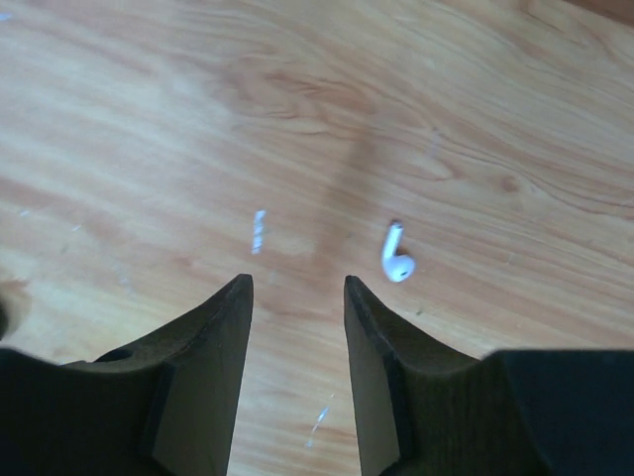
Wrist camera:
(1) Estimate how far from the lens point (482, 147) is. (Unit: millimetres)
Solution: 192mm
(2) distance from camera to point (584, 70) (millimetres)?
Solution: 176mm
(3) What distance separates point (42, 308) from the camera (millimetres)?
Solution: 241mm
